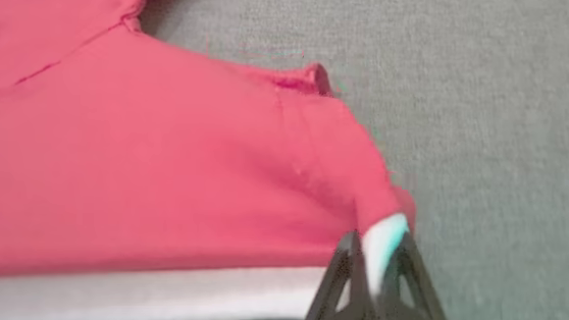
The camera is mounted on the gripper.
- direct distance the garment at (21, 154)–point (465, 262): 197 mm
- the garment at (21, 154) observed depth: 243 mm
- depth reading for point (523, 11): 245 mm
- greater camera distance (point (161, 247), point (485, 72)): point (485, 72)
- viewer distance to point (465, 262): 184 mm
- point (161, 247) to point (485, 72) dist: 161 mm
